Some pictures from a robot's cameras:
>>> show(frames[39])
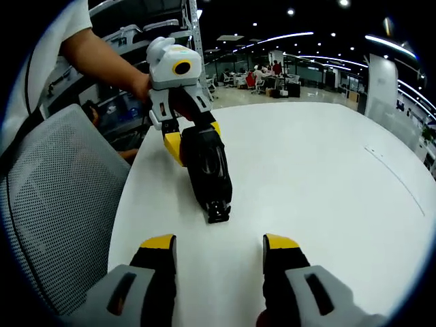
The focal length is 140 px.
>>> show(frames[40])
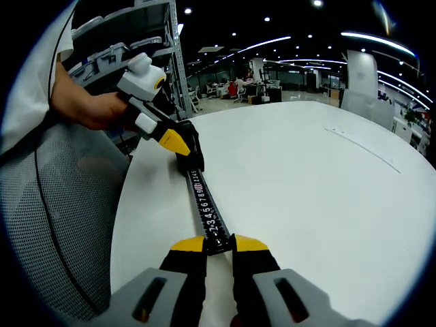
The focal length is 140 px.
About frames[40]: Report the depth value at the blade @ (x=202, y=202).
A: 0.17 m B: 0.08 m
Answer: A
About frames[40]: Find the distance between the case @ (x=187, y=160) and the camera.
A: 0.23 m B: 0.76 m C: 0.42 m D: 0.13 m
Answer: A
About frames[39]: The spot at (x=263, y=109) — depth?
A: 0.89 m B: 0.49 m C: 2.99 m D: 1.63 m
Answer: B
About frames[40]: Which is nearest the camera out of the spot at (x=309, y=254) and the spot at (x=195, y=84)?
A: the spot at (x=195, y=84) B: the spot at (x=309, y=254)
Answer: B
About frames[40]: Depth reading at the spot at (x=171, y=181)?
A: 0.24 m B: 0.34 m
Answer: A
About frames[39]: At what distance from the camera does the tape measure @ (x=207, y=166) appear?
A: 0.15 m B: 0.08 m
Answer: A
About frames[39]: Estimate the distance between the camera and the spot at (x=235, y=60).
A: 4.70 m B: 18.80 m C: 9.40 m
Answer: A
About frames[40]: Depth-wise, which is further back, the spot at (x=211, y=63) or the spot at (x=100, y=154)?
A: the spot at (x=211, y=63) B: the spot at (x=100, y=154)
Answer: A
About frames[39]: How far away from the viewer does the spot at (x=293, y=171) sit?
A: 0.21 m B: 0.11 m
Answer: A
